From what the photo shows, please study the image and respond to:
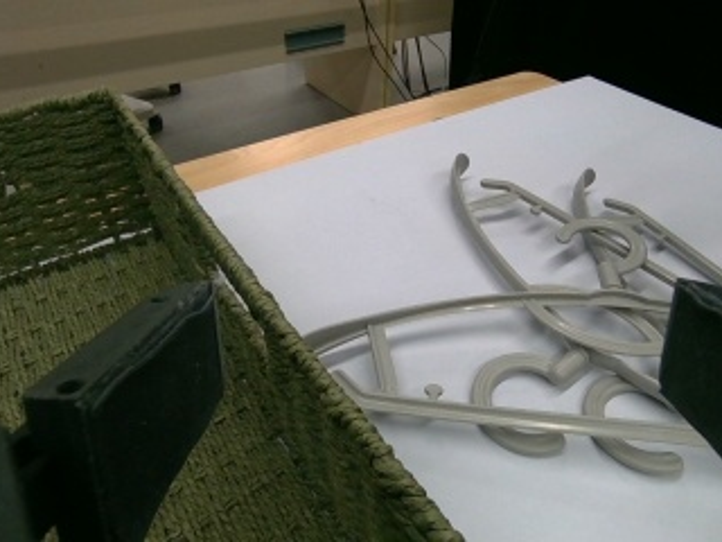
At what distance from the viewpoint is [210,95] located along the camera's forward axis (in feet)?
6.720

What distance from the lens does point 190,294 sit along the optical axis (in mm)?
86

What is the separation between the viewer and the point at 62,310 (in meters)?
0.330

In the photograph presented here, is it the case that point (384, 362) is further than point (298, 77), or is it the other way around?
point (298, 77)

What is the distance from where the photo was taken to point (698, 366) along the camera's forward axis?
0.264 ft

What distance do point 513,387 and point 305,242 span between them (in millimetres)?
193

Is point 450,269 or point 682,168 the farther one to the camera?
point 682,168

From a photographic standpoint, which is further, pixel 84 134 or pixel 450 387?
pixel 84 134

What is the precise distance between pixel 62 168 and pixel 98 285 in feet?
0.265

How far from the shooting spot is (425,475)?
249mm

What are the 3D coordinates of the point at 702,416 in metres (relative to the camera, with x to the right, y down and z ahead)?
(0.059, 0.025, 0.081)

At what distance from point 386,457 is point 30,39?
4.607 ft

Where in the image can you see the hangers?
[542,339]

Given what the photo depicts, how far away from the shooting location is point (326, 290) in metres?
0.351

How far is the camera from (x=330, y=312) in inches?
13.17

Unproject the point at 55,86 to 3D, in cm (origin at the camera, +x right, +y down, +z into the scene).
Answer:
(-74.5, -45.0, 123.6)

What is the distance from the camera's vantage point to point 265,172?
47.2 centimetres

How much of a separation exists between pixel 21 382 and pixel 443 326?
0.824ft
